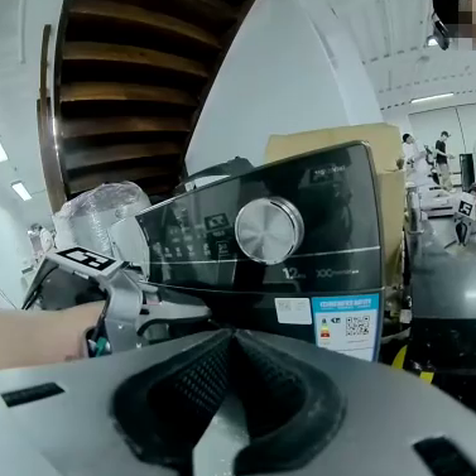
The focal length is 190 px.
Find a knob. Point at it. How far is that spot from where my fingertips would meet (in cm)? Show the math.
Where the fingertips would meet: at (225, 324), depth ~ 10.7 cm
Knob: at (268, 231), depth ~ 17.2 cm
Forward = object depth - fingertip depth = 17.2 - 10.7 = 6.5 cm
Right of the fingertips ~ 3.5 cm
Down from the fingertips ~ -5.6 cm
Straight-line distance = sqrt(forward**2 + right**2 + down**2) = sqrt(6.5**2 + 3.5**2 + (-5.6)**2) = 9.3 cm
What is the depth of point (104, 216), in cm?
82.0
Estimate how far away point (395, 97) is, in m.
3.218
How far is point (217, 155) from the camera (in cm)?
170.1
